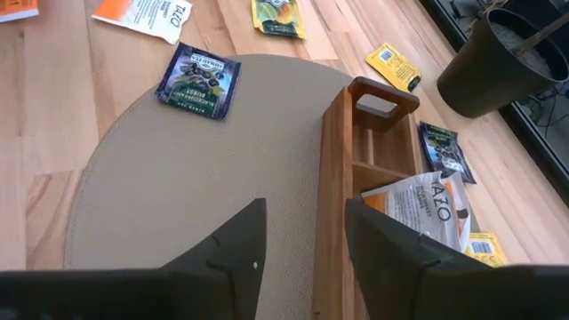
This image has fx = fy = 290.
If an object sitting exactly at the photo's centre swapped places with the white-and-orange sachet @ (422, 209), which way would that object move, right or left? Right
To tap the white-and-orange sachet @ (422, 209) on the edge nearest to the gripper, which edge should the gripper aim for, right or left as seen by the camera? Left
